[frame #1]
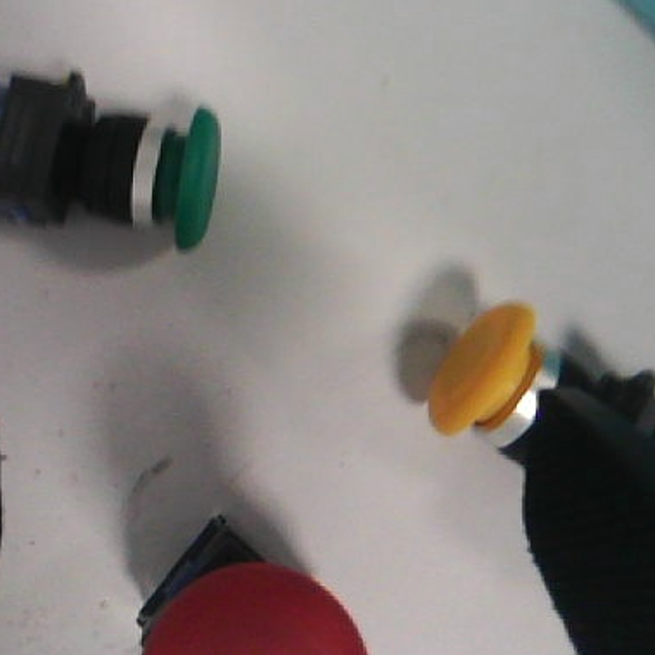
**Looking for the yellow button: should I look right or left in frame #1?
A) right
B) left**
A

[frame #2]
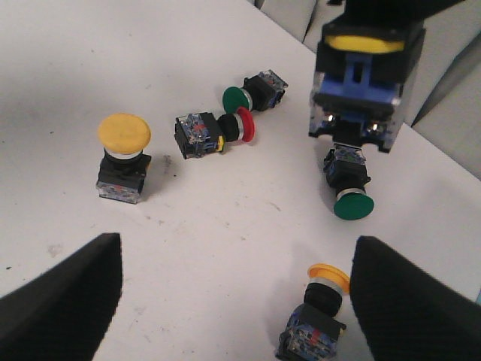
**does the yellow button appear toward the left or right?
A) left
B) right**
A

